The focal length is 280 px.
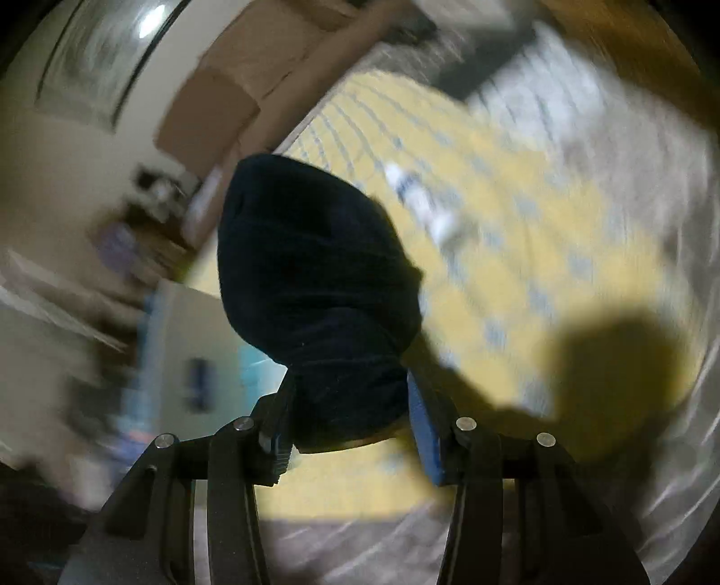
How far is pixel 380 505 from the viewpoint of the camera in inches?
5.39

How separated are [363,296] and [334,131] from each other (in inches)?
12.16

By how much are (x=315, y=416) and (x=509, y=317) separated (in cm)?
10.4

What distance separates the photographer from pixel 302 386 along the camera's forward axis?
108 mm

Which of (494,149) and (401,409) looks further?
(494,149)

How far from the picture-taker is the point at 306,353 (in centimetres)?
11.7

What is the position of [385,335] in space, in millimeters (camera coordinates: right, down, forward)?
(16, 18, 132)

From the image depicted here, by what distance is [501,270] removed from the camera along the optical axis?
0.439 ft

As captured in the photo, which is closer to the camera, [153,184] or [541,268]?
[541,268]

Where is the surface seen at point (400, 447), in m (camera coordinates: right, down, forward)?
(0.028, 0.088, 0.144)

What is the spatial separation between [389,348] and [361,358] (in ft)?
0.056

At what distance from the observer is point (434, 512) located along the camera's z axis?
0.113 metres

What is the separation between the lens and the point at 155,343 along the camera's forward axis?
9.81 inches

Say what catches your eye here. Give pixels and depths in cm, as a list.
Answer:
- yellow checked mat (517, 269): 12.7 cm
- dark navy cloth pouch (314, 279): 13.2 cm

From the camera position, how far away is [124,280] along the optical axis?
5.184 feet

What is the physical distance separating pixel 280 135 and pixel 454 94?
0.861 m

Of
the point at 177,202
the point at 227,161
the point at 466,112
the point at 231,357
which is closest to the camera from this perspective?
the point at 466,112

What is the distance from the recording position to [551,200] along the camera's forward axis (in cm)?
11.9
